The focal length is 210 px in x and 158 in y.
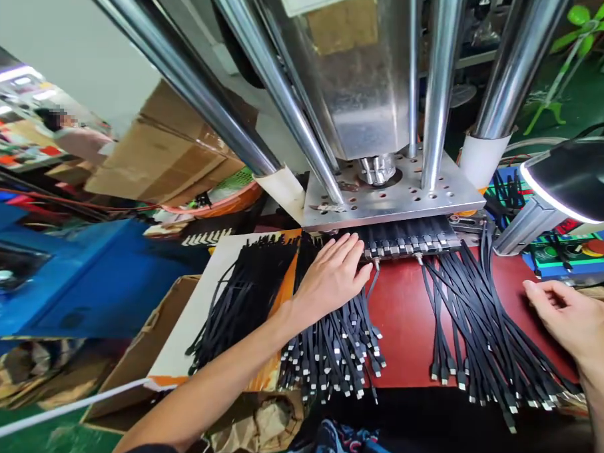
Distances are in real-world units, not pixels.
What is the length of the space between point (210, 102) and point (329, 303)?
0.395 meters

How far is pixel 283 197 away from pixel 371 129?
0.248 metres

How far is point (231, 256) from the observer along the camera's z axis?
1.970ft

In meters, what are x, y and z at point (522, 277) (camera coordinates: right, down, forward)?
(0.388, 0.121, 0.292)

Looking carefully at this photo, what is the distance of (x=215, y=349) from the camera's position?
38.6 cm

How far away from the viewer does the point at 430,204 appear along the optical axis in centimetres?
29.0

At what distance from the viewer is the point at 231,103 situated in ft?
1.064

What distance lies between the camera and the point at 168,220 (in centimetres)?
87.2

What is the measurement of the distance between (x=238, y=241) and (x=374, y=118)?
54.1cm

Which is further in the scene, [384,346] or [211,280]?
[211,280]

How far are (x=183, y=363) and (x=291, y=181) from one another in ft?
1.574

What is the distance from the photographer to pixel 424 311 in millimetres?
323

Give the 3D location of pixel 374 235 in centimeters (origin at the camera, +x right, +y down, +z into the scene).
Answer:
(13.6, 2.2, 36.7)

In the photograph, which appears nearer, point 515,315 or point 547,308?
point 547,308

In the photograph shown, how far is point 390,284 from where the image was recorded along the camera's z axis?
1.261 ft

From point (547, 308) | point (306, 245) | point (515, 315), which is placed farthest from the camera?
point (306, 245)

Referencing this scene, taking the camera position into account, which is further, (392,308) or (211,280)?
(211,280)

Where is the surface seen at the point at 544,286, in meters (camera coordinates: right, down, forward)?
(0.346, 0.116, 0.229)

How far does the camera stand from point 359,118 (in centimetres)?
23.1

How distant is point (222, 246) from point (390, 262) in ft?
1.522

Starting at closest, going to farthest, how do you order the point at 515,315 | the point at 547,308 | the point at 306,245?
the point at 547,308
the point at 515,315
the point at 306,245

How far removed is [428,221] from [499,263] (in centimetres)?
17.7

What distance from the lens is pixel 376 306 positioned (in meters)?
0.367
